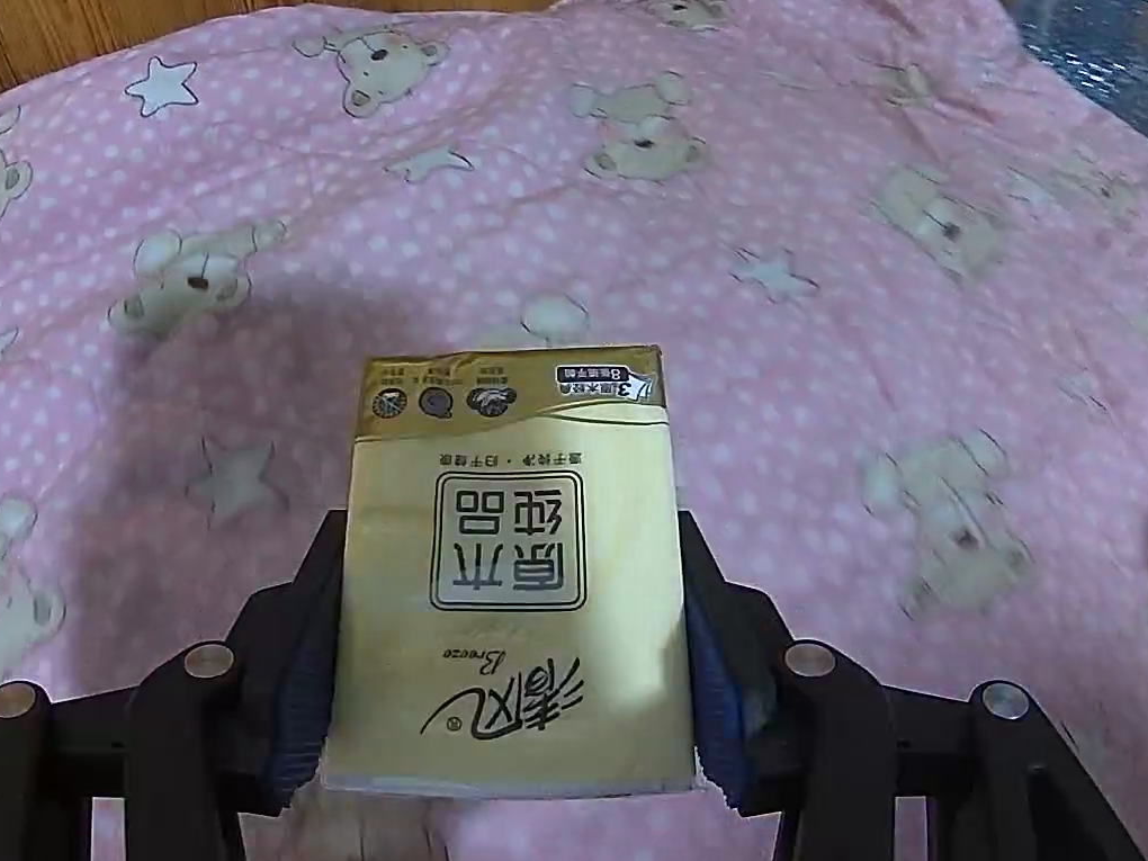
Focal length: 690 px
- is the yellow tissue pack over 3 centimeters wide
[A] Yes [B] No
- [A] Yes
- Can you tell how far the yellow tissue pack is from the camera?
[A] 9.4 centimeters [B] 1.0 centimeters [C] 2.0 centimeters [D] 4.4 centimeters
- [A] 9.4 centimeters
- Tell me the distance from the viewpoint to the pink quilt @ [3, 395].
[A] 9.5 centimeters [B] 18.4 centimeters
- [B] 18.4 centimeters
